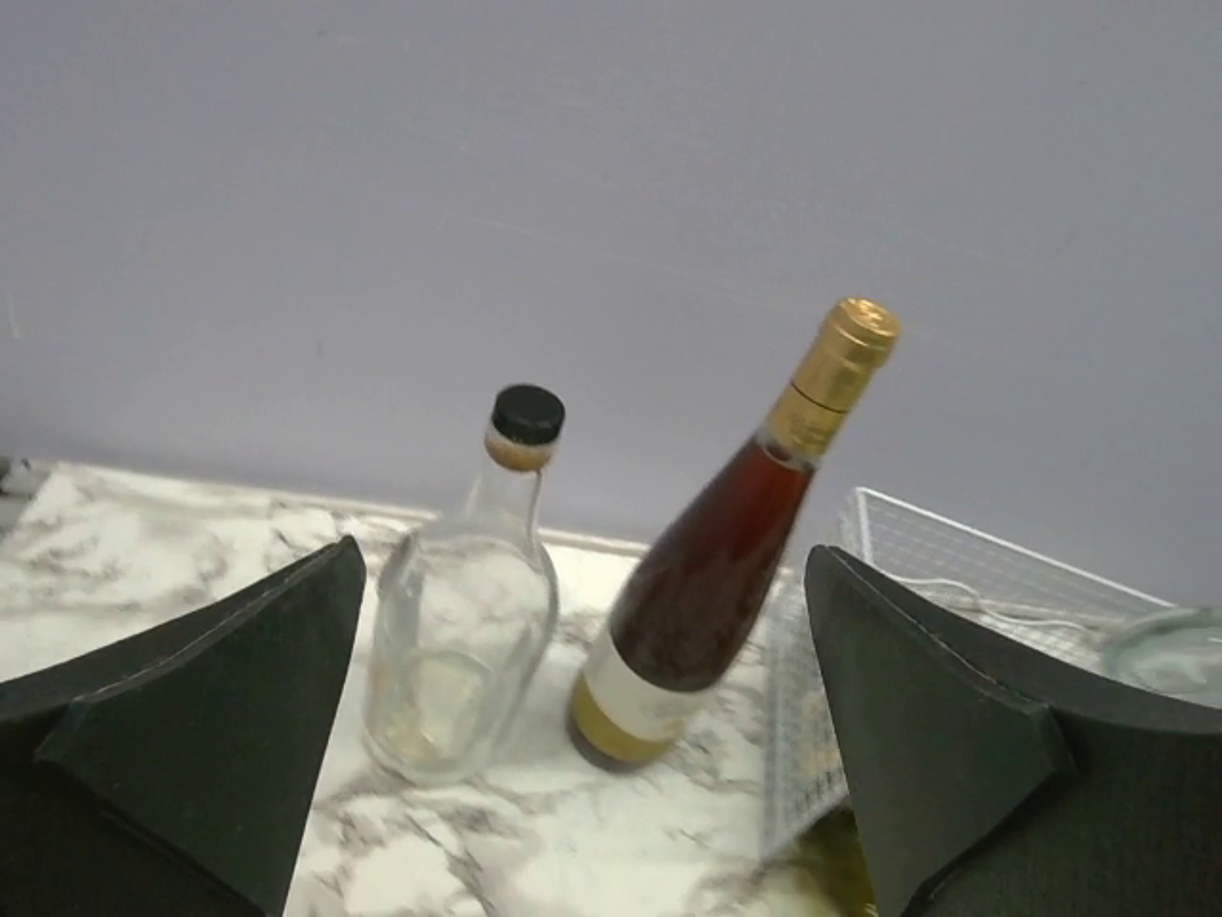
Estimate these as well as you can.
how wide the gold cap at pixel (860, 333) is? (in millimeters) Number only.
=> 27
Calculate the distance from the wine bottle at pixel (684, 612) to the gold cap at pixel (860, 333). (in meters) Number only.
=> 0.163
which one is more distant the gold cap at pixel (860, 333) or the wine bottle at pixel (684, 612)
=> wine bottle
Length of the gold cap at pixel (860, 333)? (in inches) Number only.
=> 2.7
